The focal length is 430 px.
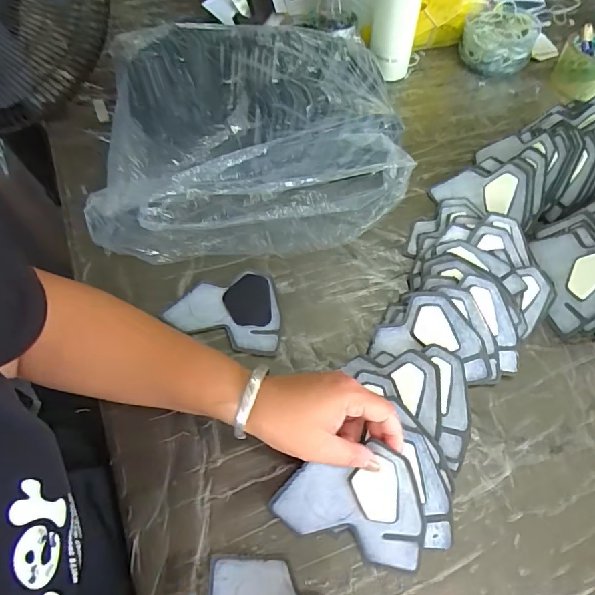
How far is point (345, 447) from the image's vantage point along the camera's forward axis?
32.7 centimetres

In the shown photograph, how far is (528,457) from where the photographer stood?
0.378 meters

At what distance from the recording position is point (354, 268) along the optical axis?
51.2cm

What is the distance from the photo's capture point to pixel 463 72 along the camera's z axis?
76.0 centimetres

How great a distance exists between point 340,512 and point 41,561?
21.0cm

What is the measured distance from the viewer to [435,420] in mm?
387

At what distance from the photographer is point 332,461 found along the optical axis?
32.8cm

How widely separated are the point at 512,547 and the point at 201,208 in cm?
46.6

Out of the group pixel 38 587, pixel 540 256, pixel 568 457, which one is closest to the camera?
pixel 38 587

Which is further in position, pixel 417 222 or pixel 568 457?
pixel 417 222

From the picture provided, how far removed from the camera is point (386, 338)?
443 mm

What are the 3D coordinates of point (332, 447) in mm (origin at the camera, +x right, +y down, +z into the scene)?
(28, 115, 323)

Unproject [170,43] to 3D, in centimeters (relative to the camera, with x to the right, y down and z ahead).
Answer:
(-14.8, -30.3, 55.7)

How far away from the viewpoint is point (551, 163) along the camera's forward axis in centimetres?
51.4

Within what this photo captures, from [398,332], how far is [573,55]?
1.968 ft

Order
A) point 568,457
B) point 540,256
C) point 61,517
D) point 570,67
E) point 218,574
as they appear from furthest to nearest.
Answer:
1. point 570,67
2. point 540,256
3. point 568,457
4. point 218,574
5. point 61,517

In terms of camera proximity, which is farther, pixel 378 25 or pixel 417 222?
pixel 378 25

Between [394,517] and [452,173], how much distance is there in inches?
17.92

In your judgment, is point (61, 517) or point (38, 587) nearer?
point (38, 587)

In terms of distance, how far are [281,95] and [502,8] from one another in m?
0.508

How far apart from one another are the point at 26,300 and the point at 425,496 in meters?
0.345

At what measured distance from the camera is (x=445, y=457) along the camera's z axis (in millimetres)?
374

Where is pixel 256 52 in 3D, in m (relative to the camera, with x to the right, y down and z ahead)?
(-0.049, -0.315, 0.588)
